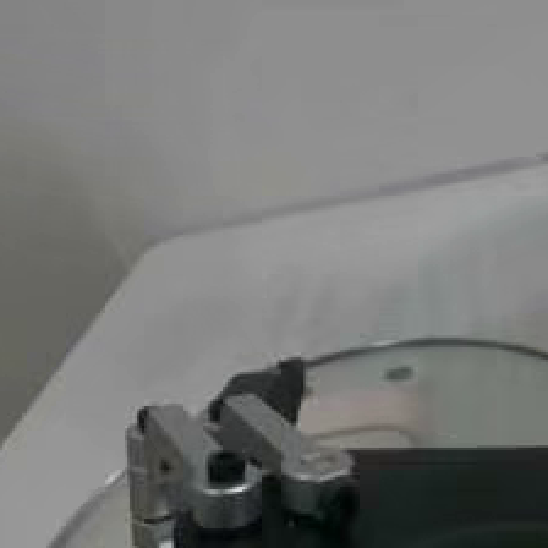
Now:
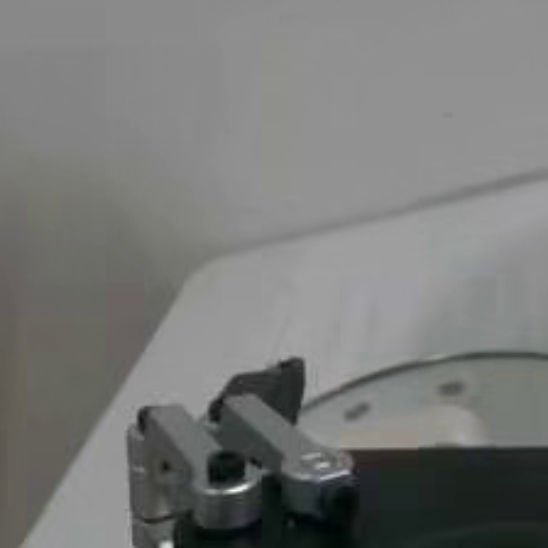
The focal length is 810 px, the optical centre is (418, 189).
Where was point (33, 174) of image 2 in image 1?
out of view
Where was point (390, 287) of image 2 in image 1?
[344, 271]
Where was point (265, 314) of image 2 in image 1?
[216, 294]
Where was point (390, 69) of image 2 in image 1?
[355, 51]
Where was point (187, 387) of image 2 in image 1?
[130, 365]
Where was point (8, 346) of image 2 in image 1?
out of view
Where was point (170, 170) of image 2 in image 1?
[126, 144]
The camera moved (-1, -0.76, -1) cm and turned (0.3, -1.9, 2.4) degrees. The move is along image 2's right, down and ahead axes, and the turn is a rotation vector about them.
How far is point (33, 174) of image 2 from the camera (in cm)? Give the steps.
Same point in image 1: out of view, so can't triangulate
Depth by eye ≈ 71.2 cm
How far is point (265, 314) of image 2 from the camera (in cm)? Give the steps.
Same point in image 1: (216, 294)
Lens distortion: small
With the camera's turn undone = (216, 294) rotated by (-0.3, 1.9, -2.4) degrees = (249, 305)
Disparity in x = 249 - 265 = -16 px
Pixels from centre = 249 - 418 = -169 px
Depth = (focal length × move right - pixels from centre × move ahead) / disparity = (810 × (-1) - (-169) × (-1)) / (-16) = (-810 - 169) / (-16) = -979 / (-16) = 61.2 cm
